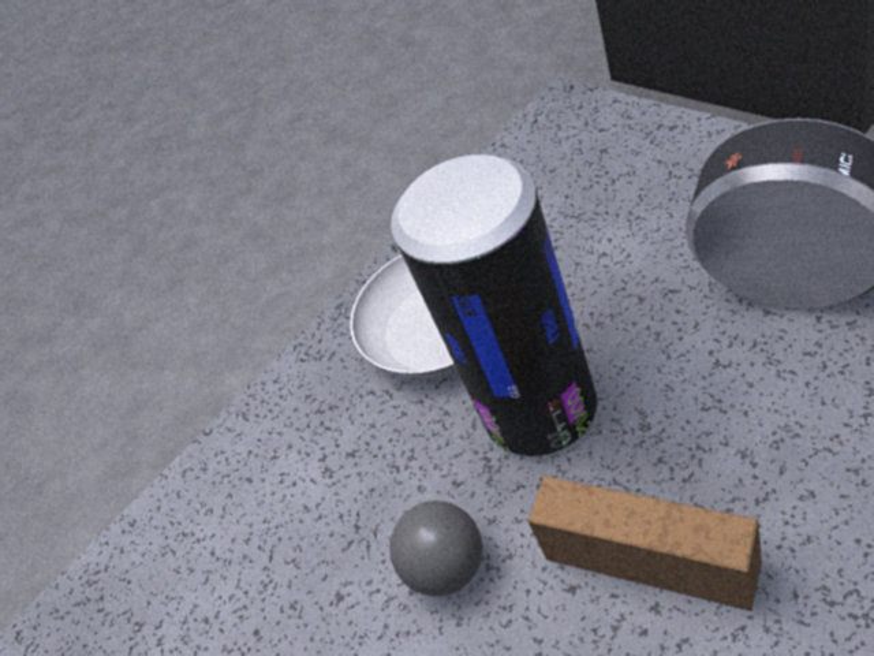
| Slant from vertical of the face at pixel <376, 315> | 48 degrees |
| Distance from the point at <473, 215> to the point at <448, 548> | 12.8 cm |
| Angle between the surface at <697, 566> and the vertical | 1 degree |
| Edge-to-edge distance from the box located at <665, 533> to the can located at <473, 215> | 2.9 cm |
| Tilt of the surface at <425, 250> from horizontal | 44 degrees |
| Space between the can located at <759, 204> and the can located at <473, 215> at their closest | 6.5 cm |
